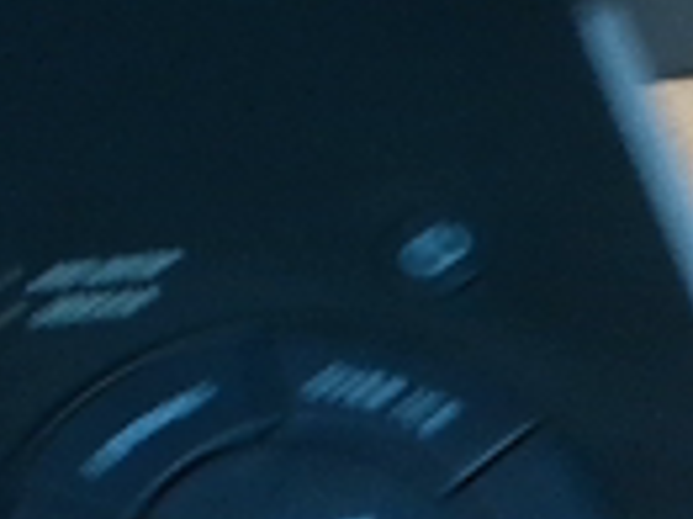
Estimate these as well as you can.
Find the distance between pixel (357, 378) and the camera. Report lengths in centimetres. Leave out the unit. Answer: 17.9
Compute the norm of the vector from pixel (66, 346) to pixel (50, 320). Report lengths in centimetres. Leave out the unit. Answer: 0.4
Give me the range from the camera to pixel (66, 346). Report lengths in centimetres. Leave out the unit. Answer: 18.0
